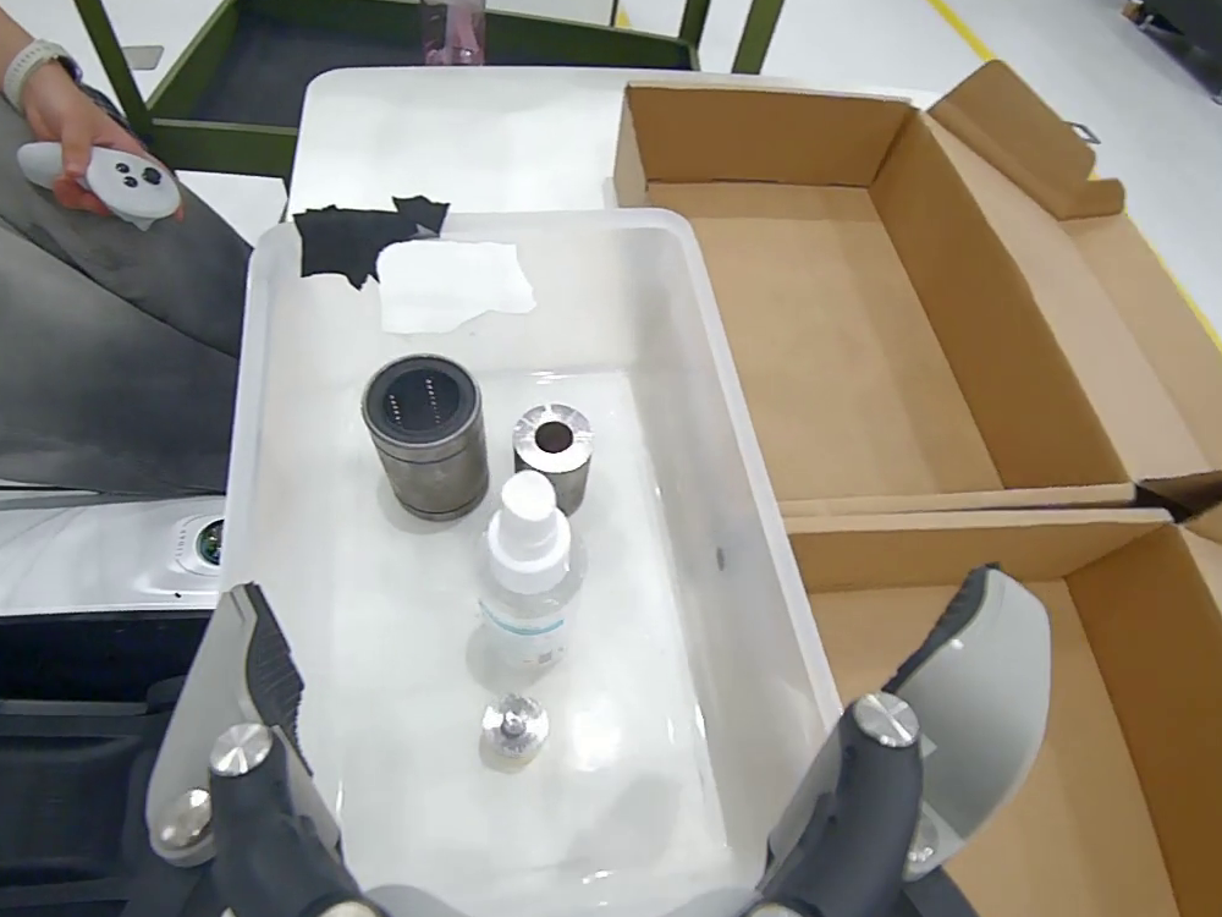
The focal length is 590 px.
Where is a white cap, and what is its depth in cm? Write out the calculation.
Position in the image: (530, 532)
Endpoints: (486, 532), (570, 532)
Span in the image = 570 - 486 = 84 px
Physical span ≈ 2.8 cm
Distance from the camera = focal length · physical span / span in the image = 590 · 2.8 / 84 = 19.7 cm
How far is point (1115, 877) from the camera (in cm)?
26.2
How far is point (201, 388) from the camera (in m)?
0.55
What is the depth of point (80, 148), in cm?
44.7
